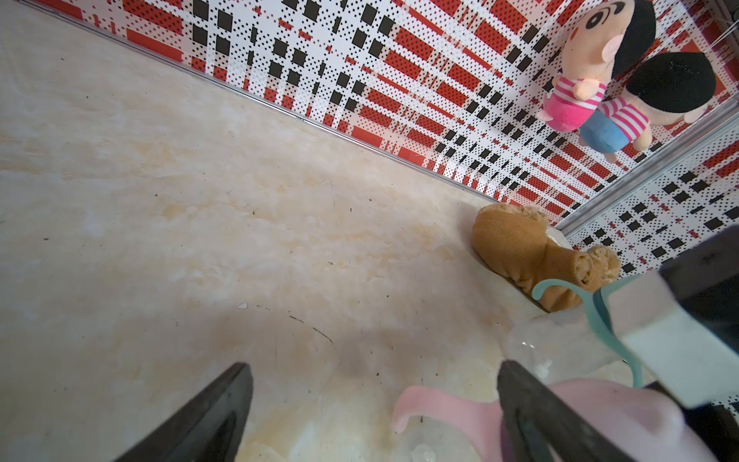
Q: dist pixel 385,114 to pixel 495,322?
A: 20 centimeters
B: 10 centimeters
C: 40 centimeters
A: C
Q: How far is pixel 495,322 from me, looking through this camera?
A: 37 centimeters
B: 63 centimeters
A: A
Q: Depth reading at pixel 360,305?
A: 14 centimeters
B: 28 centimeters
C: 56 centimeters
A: B
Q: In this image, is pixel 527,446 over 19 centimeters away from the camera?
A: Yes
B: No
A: B
